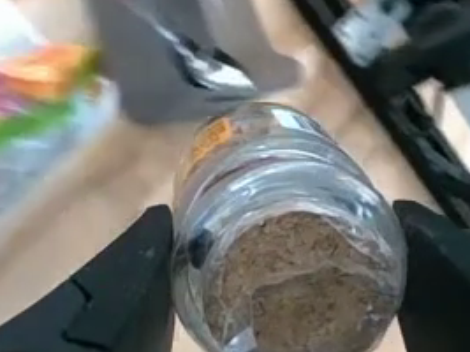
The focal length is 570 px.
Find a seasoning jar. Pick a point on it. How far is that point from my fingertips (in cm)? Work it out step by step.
Where the fingertips would meet: pixel (279, 228), depth ≈ 11.0 cm
Seasoning jar: pixel (289, 240), depth ≈ 8.7 cm
Ahead = object depth − fingertip depth = 8.7 − 11.0 = -2.3 cm
Right of the fingertips ≈ -0.1 cm
Down from the fingertips ≈ -0.2 cm
Total distance = √(ahead² + right² + down²) = √((-2.3)² + (-0.1)² + (-0.2)²) = 2.3 cm
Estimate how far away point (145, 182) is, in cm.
43.7
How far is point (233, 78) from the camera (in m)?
0.495
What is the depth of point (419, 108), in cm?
70.2
